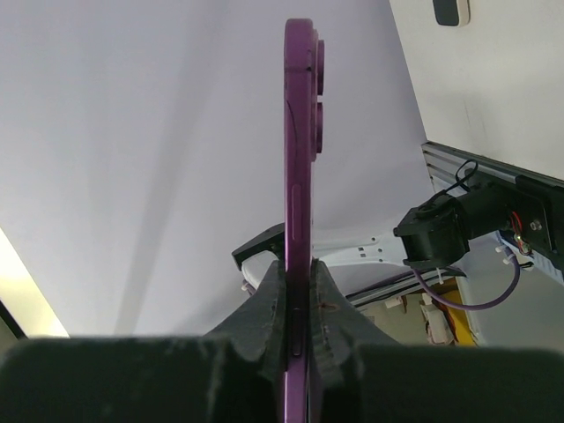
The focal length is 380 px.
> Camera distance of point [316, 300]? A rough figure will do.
I'd estimate 10 cm.
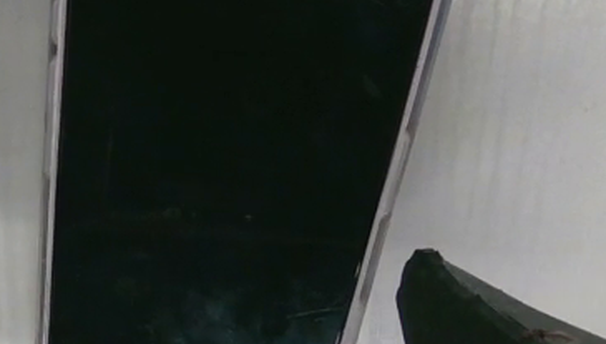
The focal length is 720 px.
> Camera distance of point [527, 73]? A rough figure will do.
I'd estimate 16 cm.
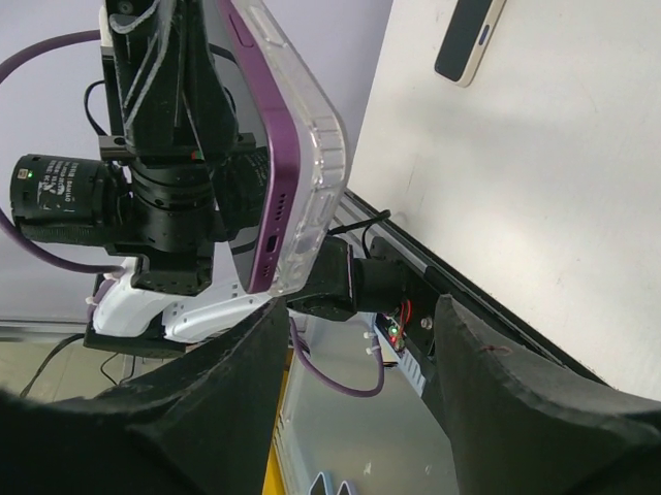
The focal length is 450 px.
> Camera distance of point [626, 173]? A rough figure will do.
I'd estimate 28 cm.
